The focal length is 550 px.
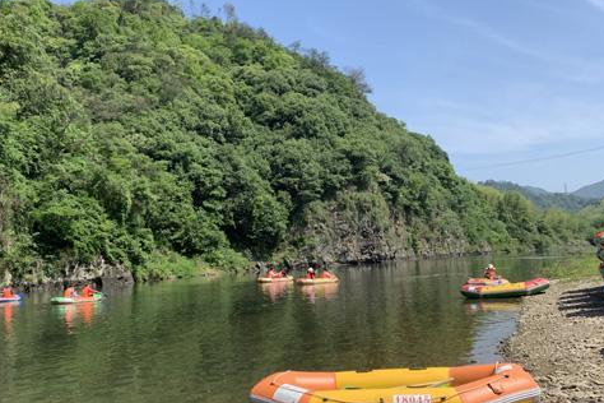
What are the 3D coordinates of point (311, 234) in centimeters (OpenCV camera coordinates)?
(126, 445, 7512)

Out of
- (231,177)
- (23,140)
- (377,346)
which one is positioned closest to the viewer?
(377,346)

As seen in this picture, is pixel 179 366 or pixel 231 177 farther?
pixel 231 177

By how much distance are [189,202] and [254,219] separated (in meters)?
9.84

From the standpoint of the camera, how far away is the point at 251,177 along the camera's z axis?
68413 millimetres

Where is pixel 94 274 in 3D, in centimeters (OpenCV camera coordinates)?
(-1628, 575, 4235)

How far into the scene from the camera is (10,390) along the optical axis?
11865mm

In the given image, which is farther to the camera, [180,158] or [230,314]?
[180,158]

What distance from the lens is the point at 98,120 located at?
2540 inches

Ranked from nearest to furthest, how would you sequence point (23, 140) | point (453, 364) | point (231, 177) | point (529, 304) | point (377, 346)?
point (453, 364) → point (377, 346) → point (529, 304) → point (23, 140) → point (231, 177)

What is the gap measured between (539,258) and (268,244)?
35970mm

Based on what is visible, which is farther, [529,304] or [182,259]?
[182,259]

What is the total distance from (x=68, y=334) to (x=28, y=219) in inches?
926

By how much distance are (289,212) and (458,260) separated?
24207 millimetres

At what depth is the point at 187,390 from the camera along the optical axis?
1150cm

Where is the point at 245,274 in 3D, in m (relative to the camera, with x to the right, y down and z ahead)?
(-6.02, 7.75, 57.68)

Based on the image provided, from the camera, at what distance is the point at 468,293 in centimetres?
2528

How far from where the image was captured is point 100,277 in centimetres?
4258

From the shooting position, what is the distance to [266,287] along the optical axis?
37.0 meters

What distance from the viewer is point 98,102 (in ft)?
218

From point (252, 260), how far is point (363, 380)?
5814 centimetres

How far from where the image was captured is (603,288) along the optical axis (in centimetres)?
2379

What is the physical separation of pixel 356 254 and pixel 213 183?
84.9 ft
